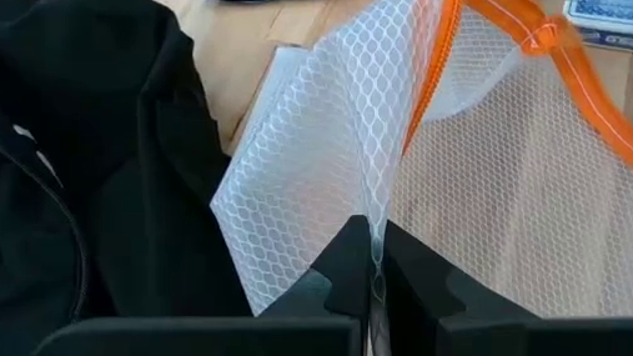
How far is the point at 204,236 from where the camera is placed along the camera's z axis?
21.4 cm

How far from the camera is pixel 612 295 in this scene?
0.196m

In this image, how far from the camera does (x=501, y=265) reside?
8.45 inches

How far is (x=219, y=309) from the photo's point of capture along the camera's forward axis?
0.203 metres

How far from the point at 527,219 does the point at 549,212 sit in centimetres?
1.3

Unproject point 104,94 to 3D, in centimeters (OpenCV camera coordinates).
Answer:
(-13.7, -5.4, 26.5)

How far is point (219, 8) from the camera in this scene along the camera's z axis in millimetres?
356

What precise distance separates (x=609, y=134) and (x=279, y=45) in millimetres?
237

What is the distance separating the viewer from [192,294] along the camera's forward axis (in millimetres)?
199

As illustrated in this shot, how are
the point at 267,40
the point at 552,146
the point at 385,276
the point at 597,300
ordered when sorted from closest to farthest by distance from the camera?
the point at 385,276
the point at 597,300
the point at 552,146
the point at 267,40

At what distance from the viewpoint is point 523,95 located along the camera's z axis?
252mm

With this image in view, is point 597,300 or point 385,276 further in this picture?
point 597,300

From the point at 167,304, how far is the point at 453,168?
17.3 centimetres

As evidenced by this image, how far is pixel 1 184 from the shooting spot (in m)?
0.234

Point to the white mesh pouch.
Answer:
(481, 174)

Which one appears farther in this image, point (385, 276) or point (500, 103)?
point (500, 103)

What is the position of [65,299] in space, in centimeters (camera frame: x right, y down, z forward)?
(-12.5, 6.0, 20.8)

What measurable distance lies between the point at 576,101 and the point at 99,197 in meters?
0.298
